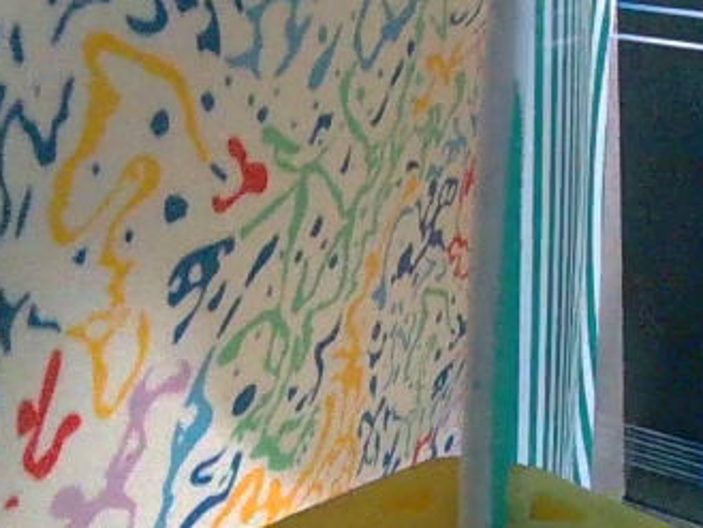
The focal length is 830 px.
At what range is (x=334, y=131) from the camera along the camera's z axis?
14.4 cm

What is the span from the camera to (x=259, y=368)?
143mm

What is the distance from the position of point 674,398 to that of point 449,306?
0.51m

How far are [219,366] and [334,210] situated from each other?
3.6 centimetres

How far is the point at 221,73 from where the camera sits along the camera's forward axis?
0.11m

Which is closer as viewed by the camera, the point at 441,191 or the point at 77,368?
the point at 77,368

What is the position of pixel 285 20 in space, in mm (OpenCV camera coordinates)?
(-10, -36, 122)

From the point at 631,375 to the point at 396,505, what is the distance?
0.62m

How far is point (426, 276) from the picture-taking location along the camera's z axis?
201 millimetres

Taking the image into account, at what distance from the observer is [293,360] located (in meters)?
0.15

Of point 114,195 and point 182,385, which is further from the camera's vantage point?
point 182,385

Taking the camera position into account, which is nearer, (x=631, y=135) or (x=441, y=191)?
(x=441, y=191)

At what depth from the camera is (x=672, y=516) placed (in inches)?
37.09

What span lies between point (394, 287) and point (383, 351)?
0.048 feet

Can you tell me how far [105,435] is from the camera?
113 millimetres

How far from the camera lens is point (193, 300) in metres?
0.12

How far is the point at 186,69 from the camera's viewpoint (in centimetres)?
10.6

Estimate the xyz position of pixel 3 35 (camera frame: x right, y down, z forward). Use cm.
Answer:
(-3.3, -2.2, 8.3)

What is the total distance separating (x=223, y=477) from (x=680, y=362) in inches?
20.89

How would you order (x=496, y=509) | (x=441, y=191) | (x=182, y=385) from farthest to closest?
(x=441, y=191) > (x=182, y=385) > (x=496, y=509)

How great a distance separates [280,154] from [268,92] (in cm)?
1.1

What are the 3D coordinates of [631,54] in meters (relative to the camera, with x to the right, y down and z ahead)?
(0.124, -0.093, 0.353)

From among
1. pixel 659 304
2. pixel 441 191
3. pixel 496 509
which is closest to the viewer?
pixel 496 509
